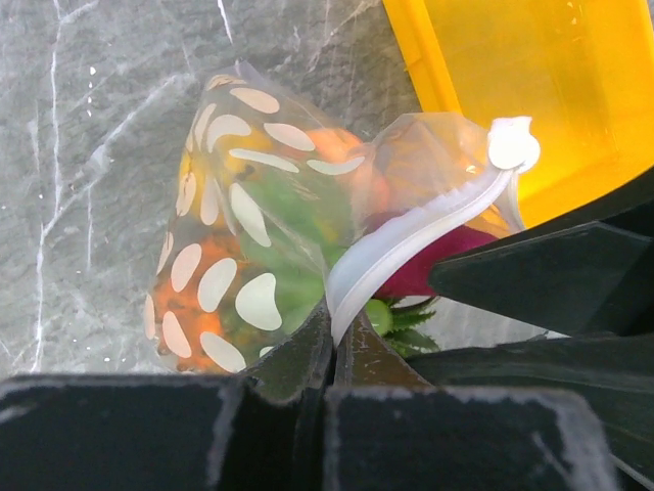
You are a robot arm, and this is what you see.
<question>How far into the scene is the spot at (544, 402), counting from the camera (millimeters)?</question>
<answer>32</answer>
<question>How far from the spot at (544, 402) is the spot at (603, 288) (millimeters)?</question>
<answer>141</answer>
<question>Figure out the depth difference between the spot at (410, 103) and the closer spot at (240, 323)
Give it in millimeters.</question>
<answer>196</answer>
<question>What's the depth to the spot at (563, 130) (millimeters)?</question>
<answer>447</answer>
